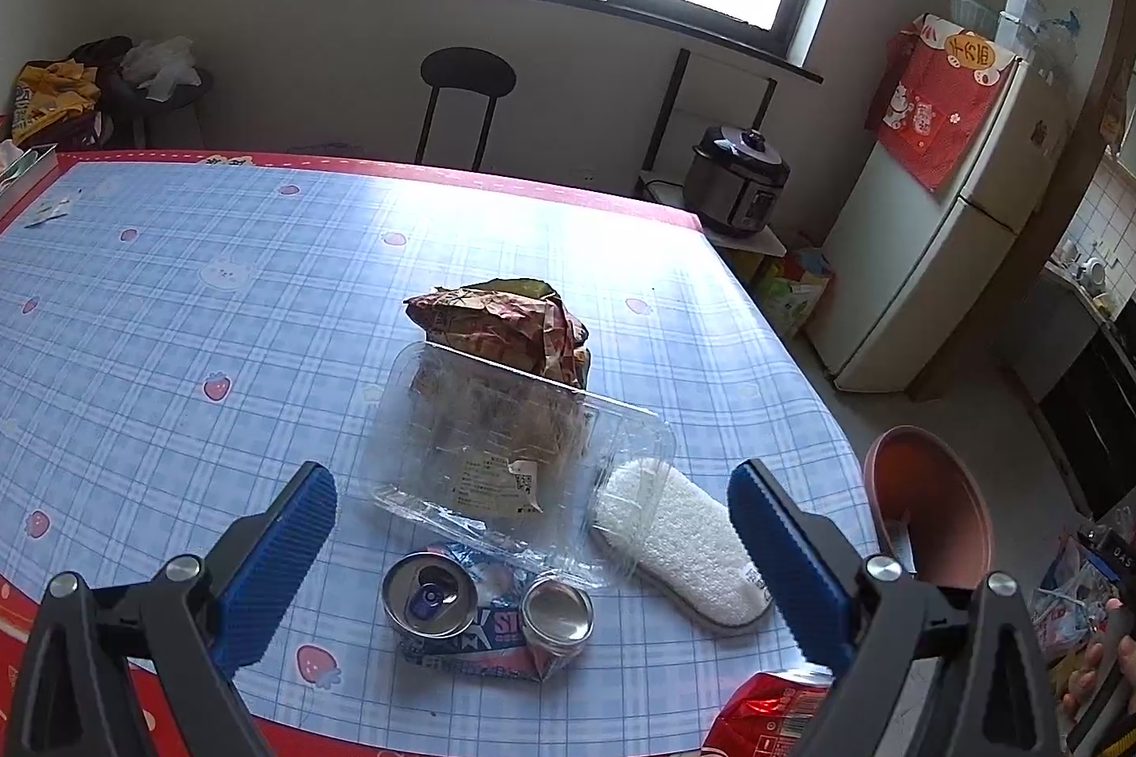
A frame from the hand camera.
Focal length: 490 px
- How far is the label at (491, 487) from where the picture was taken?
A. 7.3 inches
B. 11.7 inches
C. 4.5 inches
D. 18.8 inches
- B
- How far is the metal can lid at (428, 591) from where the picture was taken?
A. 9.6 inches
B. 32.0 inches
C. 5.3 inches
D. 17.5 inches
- A
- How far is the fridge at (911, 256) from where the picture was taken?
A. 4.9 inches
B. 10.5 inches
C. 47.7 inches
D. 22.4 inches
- C
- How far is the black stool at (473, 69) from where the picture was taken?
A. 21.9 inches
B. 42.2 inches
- B
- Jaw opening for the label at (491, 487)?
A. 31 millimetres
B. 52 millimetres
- B
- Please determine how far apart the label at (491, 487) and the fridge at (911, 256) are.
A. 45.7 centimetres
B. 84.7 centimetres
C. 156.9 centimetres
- C
